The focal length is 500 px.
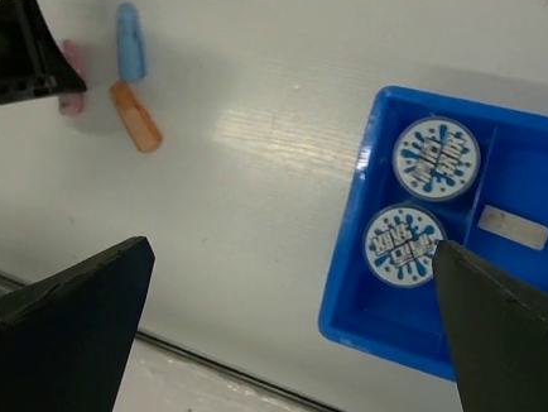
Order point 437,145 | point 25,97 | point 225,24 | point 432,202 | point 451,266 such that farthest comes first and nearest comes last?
point 225,24 > point 25,97 > point 432,202 > point 437,145 > point 451,266

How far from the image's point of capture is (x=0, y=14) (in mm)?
440

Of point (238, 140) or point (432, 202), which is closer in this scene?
point (432, 202)

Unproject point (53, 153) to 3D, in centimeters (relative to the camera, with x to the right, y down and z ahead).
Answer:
(-24.7, -5.9, 57.2)

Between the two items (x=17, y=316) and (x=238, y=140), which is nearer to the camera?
(x=17, y=316)

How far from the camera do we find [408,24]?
44.0cm

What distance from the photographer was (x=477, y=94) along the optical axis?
16.52 inches

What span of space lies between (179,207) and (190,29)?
185mm

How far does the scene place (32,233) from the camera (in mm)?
581

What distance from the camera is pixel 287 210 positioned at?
478 millimetres

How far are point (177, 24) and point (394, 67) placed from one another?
0.23 metres

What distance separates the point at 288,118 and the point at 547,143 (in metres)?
0.23

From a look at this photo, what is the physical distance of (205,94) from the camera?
50.9 centimetres

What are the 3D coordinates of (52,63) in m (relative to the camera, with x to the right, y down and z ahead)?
(-0.215, -0.139, 0.490)

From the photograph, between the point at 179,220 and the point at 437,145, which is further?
the point at 179,220

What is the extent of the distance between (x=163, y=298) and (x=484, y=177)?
0.34m

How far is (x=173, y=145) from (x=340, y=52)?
0.640 ft

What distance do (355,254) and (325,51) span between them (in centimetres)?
20.3

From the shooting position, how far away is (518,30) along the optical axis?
1.339 ft

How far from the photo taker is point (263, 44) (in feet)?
1.60

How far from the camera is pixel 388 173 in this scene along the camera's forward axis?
40.1cm

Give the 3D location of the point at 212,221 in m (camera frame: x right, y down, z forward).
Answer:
(-0.061, 0.015, 0.505)

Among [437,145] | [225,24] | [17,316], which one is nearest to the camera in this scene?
[17,316]
